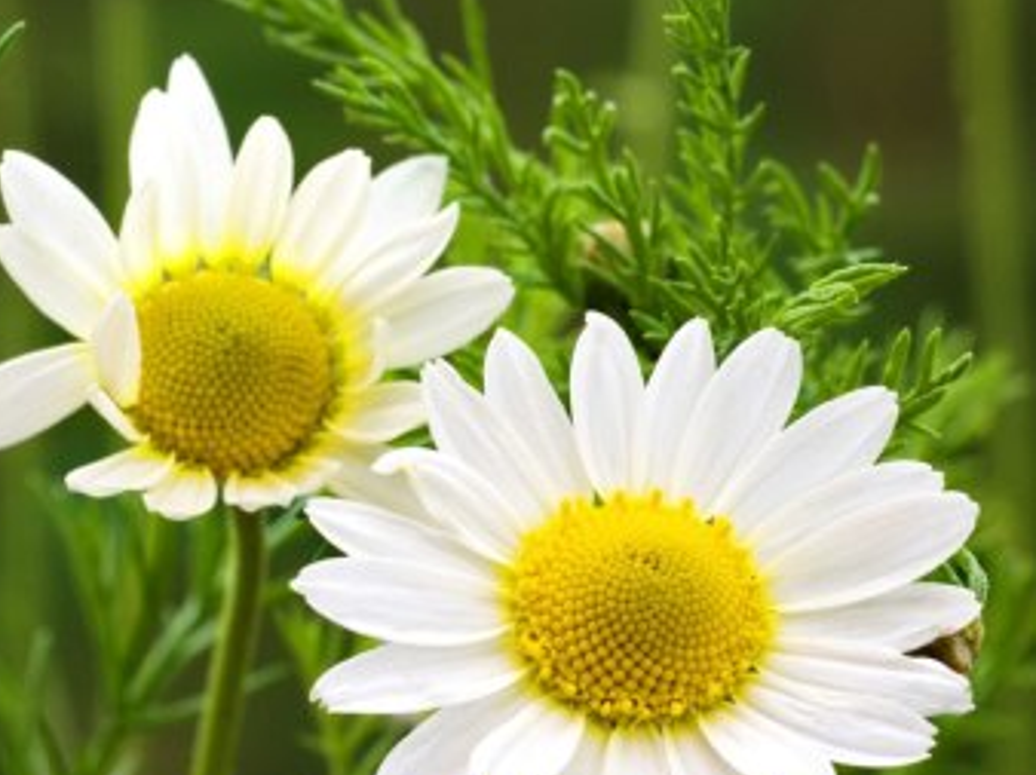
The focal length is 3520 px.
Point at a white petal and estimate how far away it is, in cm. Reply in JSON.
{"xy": [403, 601], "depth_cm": 18.2}
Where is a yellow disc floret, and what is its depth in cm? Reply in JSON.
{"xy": [636, 611], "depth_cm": 18.7}
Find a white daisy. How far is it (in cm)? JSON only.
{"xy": [645, 598], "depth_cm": 18.7}
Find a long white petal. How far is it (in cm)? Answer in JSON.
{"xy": [872, 552], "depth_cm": 18.3}
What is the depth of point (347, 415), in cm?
20.2
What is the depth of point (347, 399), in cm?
20.2
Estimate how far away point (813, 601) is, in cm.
18.6
